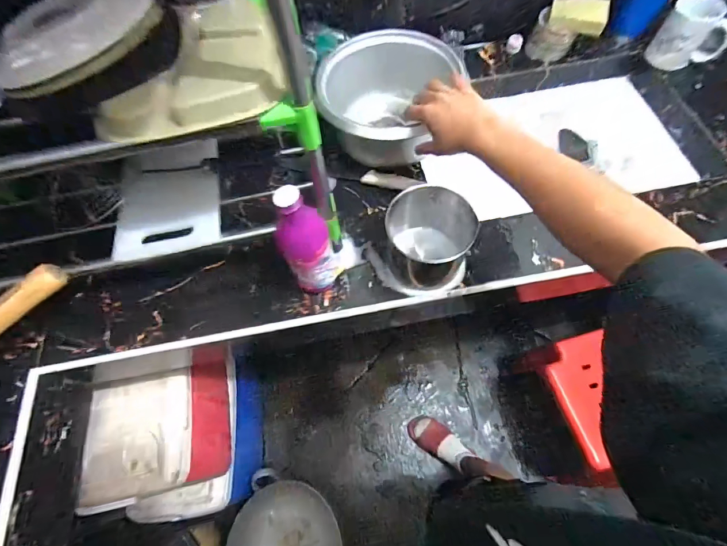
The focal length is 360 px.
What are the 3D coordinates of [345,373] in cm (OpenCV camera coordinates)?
(-7.3, 40.0, 143.0)

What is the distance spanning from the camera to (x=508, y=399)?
1.361m

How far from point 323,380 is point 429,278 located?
0.994 metres

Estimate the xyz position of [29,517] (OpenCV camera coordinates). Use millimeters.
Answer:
(-465, 341, 499)

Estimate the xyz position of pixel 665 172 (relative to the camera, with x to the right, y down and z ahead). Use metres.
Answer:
(0.598, -0.199, 0.722)

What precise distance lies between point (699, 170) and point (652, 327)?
0.645m

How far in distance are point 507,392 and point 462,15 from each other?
121.0 centimetres

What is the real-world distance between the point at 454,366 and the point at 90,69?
4.398ft

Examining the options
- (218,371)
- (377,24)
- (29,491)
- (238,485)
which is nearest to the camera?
(29,491)

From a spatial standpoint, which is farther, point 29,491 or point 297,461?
point 297,461

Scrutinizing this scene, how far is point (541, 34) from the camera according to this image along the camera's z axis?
745 mm

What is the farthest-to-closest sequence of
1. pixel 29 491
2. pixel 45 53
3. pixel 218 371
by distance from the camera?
pixel 218 371
pixel 29 491
pixel 45 53

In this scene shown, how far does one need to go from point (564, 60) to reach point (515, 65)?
0.100 m

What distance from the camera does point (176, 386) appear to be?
2.555ft

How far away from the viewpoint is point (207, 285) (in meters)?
0.617

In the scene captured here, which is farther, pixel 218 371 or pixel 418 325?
pixel 418 325

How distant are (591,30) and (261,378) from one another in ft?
4.477

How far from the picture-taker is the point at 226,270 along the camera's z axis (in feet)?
2.061

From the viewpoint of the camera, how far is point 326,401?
4.590ft

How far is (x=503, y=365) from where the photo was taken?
1403mm

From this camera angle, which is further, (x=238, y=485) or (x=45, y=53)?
(x=238, y=485)

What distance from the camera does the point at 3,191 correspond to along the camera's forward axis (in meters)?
0.590

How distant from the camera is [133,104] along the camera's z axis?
0.352m
